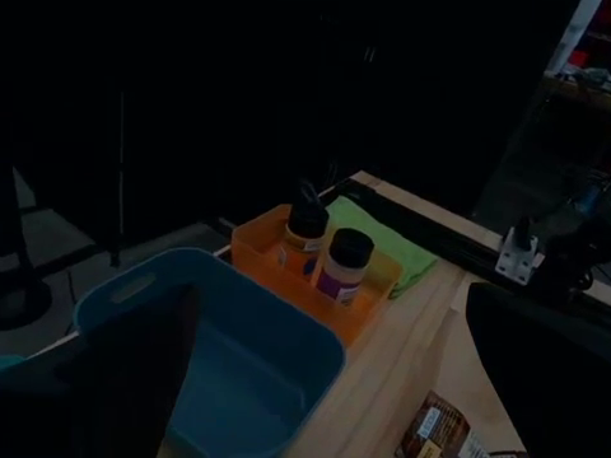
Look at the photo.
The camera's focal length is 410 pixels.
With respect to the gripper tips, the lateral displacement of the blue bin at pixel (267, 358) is 0.04 m left.
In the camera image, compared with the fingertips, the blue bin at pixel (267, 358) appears lower.
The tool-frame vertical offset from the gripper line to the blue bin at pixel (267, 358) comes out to 0.21 m down.
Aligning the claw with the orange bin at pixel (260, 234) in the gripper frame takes 0.06 m left and 0.13 m down.
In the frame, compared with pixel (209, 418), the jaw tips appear higher.
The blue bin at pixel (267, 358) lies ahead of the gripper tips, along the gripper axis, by 0.25 m.
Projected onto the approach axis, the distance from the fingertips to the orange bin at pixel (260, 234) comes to 0.40 m.
